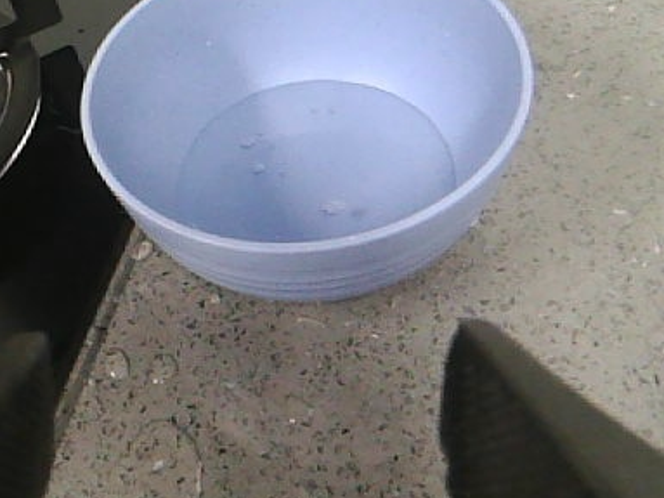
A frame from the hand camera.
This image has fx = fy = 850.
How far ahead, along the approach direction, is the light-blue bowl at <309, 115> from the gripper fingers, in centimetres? 23.1 centimetres.
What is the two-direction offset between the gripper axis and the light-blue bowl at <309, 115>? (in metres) Right: 0.025 metres and down: 0.034 metres.
